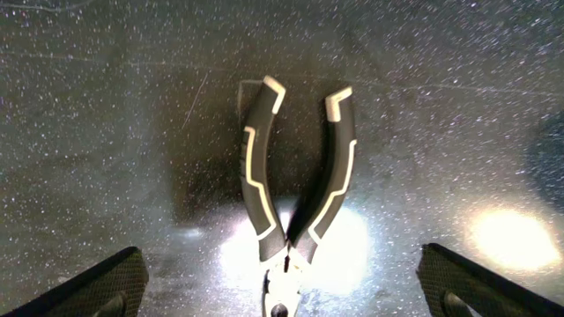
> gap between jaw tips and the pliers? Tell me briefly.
Looks like 52mm.
